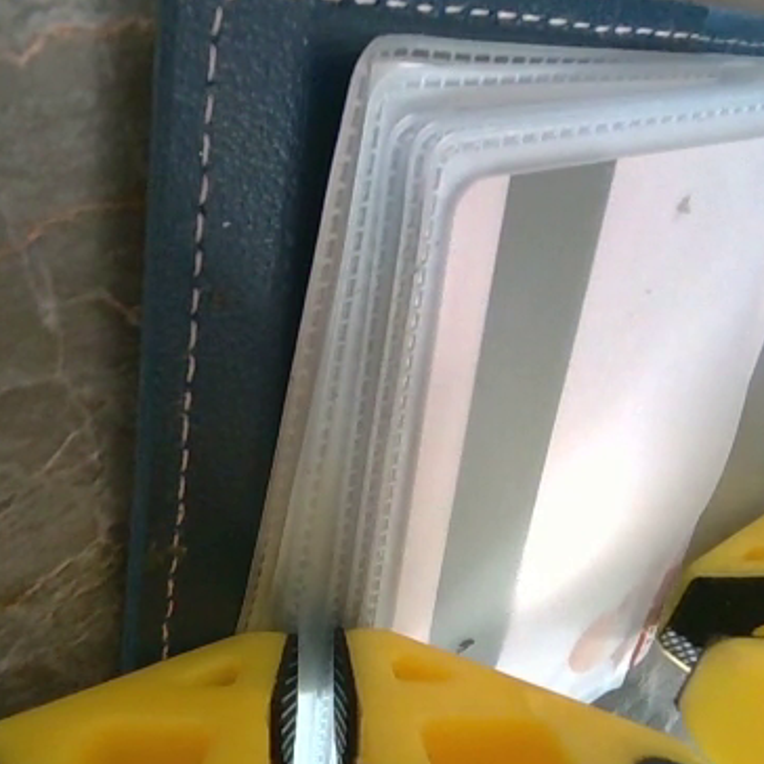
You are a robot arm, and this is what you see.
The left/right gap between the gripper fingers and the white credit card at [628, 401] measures 37 mm to the right.
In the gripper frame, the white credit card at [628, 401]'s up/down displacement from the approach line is 25 mm up.
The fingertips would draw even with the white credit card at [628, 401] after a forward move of 17 mm.
